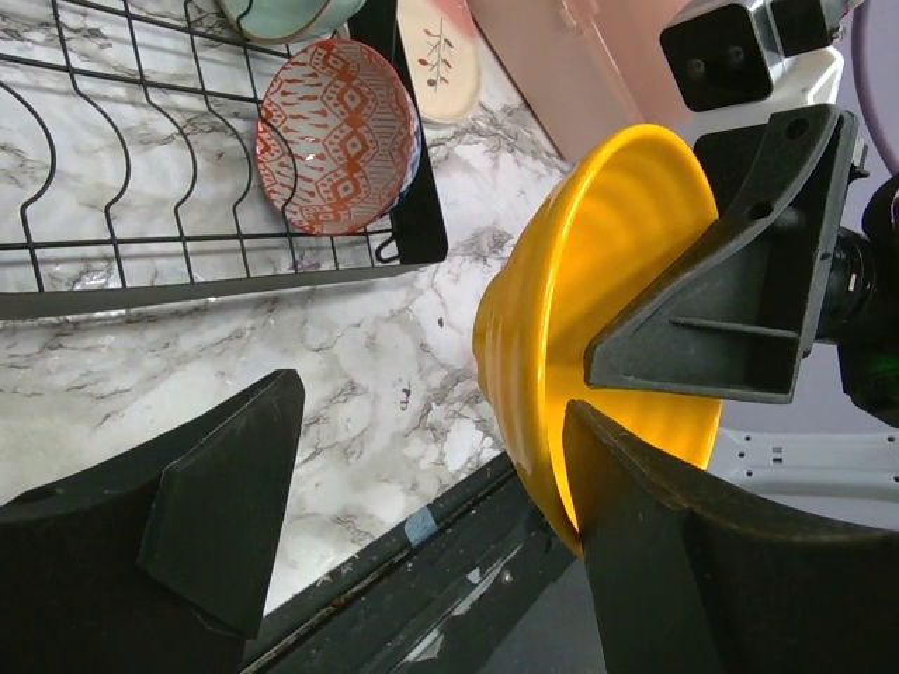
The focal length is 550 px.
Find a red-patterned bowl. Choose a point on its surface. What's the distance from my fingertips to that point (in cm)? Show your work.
Where the fingertips would meet: pixel (429, 413), depth ~ 14.9 cm
Red-patterned bowl: pixel (335, 139), depth ~ 38.5 cm
Forward = object depth - fingertip depth = 38.5 - 14.9 = 23.6 cm
Right of the fingertips ~ -7.7 cm
Down from the fingertips ~ -16.2 cm
Straight-line distance = sqrt(forward**2 + right**2 + down**2) = sqrt(23.6**2 + (-7.7)**2 + (-16.2)**2) = 29.6 cm
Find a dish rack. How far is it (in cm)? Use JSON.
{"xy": [135, 207], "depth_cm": 31.1}
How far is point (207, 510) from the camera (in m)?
0.093
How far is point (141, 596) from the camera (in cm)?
7.4
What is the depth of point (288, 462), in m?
0.138
